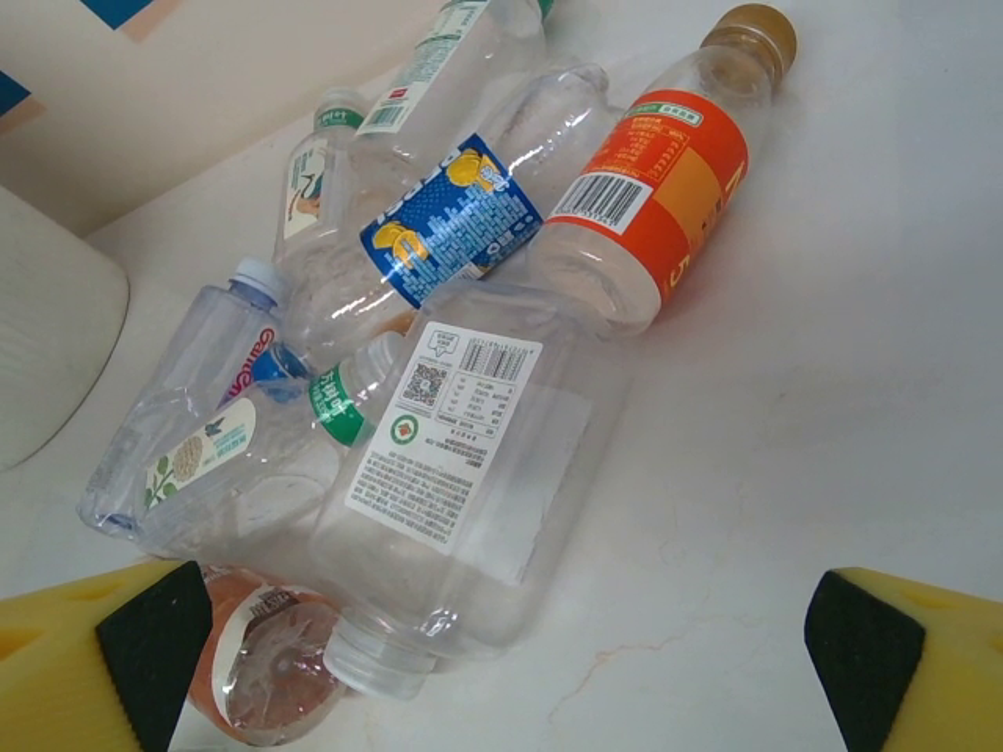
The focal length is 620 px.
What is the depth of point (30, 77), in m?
0.53
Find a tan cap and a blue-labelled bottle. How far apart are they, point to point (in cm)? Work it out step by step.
Tan cap: pixel (757, 32), depth ≈ 26.9 cm
Blue-labelled bottle: pixel (456, 220), depth ≈ 28.9 cm
Gap across the image ≈ 15.5 cm
Depth gap = 28.9 - 26.9 = 2.0 cm
Straight-line distance = √(gap across the image² + depth gap²) = √(15.5² + 2.0²) = 15.6 cm
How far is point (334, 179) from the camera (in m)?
0.35
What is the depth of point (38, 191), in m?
0.64
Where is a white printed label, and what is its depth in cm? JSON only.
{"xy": [472, 472], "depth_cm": 22.3}
